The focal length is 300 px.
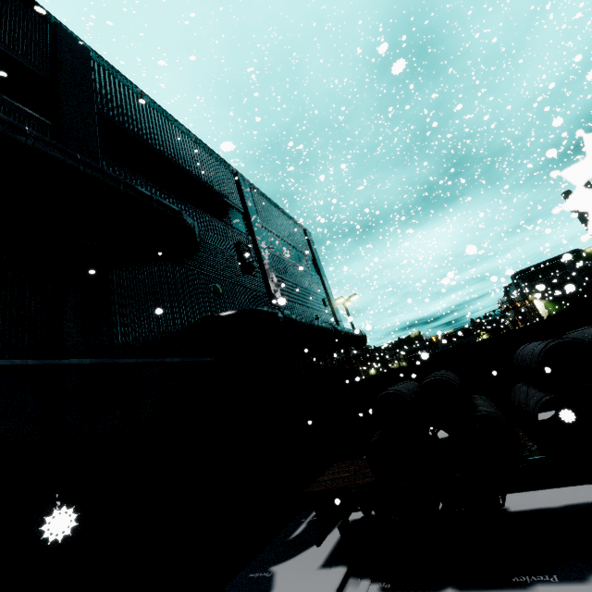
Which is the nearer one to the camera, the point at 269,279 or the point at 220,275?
the point at 220,275

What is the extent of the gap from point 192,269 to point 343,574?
8315mm

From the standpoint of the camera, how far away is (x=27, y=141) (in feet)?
17.0

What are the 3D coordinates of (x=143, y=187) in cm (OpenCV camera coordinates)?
(-465, -332, 904)

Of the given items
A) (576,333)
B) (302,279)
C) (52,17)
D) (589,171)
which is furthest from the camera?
(302,279)

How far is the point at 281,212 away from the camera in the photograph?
19.5 metres

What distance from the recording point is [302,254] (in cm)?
2027

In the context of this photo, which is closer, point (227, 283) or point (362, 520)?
point (362, 520)

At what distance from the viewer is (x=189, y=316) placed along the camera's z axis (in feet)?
27.6

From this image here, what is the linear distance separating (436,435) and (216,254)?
35.8ft

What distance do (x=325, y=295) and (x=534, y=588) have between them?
1668 cm

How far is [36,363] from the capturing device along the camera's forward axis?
186 inches

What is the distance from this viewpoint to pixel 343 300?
23.7 meters

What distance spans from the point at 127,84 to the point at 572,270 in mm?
79739

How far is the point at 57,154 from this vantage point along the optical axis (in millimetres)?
5594

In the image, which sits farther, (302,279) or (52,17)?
(302,279)

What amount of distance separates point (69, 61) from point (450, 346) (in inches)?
798

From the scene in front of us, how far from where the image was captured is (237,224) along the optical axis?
44.9 feet

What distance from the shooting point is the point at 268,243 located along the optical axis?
15930 millimetres

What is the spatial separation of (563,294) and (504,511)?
73755mm

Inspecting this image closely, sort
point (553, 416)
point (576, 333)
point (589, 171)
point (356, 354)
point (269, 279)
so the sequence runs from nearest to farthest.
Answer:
point (589, 171), point (576, 333), point (553, 416), point (269, 279), point (356, 354)

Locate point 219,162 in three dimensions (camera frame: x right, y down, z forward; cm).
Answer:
(-373, -654, 1448)

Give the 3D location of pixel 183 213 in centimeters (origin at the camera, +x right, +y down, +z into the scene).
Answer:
(-315, -232, 829)
